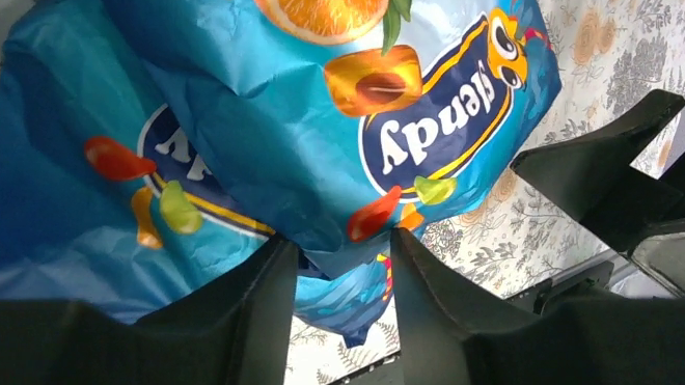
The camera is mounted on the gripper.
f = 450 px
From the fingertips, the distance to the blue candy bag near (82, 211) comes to 3.0 inches.
